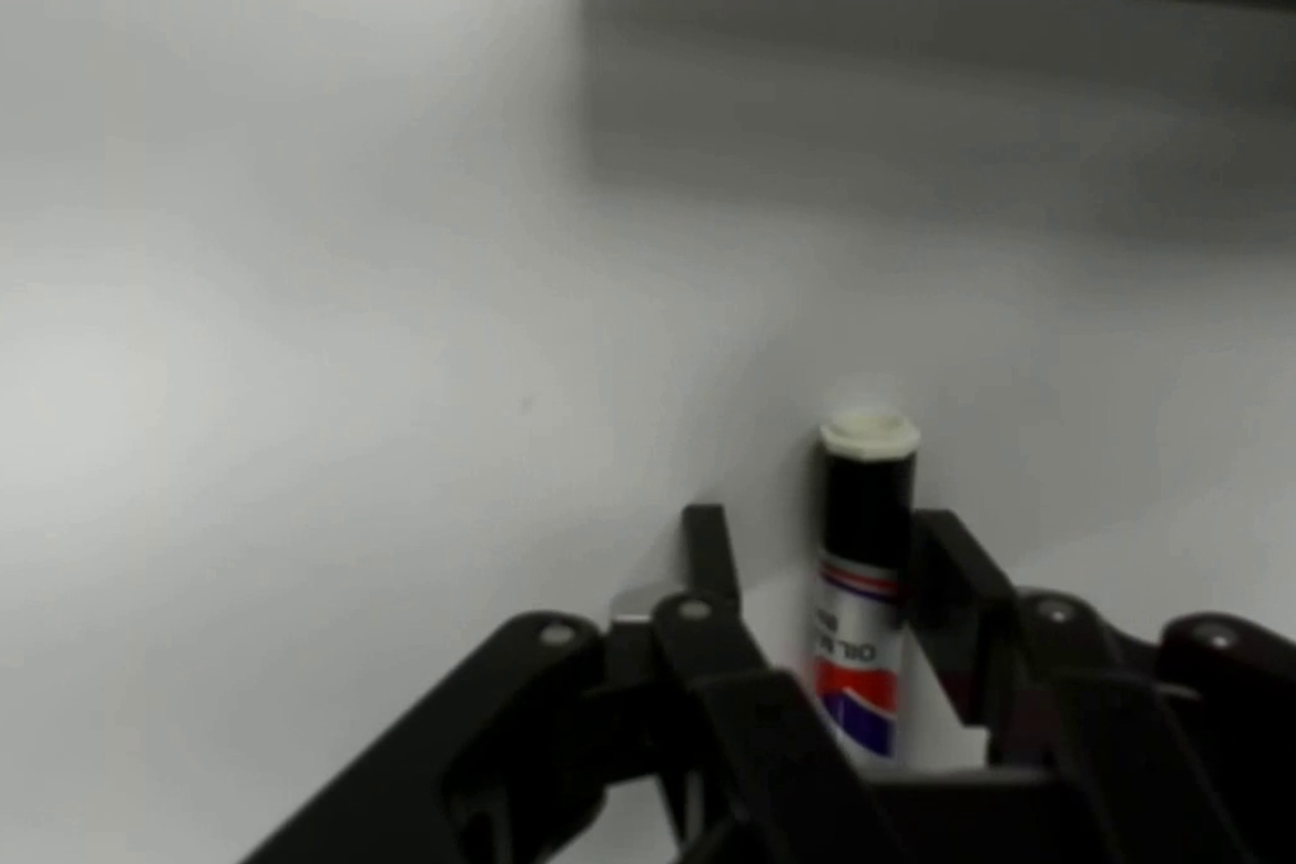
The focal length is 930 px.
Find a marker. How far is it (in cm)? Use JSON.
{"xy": [871, 439], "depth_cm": 15.6}
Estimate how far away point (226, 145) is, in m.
0.144
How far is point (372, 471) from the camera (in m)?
0.165
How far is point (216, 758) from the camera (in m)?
0.186
